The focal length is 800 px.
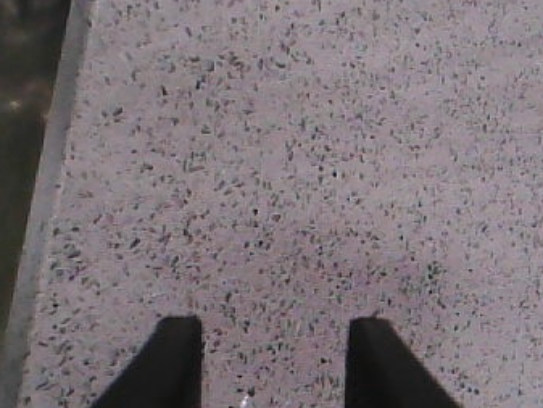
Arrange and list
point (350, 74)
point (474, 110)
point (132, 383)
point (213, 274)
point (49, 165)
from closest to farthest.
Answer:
1. point (132, 383)
2. point (49, 165)
3. point (213, 274)
4. point (350, 74)
5. point (474, 110)

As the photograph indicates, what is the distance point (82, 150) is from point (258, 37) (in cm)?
6.9

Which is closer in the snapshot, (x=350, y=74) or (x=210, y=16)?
(x=210, y=16)

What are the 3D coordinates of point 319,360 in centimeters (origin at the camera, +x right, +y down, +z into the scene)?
(1.5, 4.7, 24.1)

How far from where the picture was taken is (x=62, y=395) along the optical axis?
0.682 ft

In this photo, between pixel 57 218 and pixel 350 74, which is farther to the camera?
pixel 350 74

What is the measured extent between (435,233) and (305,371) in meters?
0.077

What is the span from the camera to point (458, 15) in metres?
0.301

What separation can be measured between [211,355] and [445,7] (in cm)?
16.1

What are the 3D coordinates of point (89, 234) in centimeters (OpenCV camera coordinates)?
(-4.9, 0.8, 21.5)

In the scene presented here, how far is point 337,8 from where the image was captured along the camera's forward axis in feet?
0.863

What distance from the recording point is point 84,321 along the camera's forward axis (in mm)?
214

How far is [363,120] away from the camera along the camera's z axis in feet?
0.879

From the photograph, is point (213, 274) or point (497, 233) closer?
point (213, 274)

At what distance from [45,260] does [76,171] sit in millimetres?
24

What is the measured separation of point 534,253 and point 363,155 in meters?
0.097

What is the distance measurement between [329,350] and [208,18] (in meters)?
0.105

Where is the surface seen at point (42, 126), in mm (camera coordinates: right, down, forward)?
(-58, -20, 205)

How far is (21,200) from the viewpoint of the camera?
0.672ft

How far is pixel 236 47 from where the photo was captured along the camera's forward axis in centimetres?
24.0

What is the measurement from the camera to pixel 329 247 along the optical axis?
25.7 centimetres

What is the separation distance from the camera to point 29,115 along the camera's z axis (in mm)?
205

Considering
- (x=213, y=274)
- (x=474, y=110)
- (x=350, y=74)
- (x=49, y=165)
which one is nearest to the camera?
(x=49, y=165)
